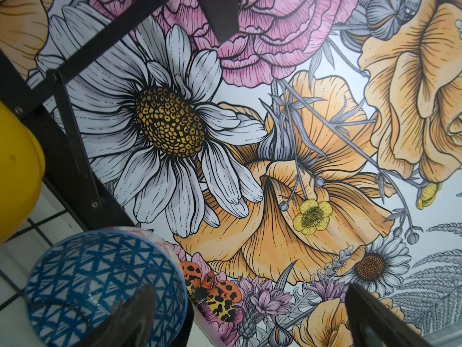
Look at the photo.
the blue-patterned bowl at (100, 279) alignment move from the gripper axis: Left 143mm, down 72mm
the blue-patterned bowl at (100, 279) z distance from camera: 185mm
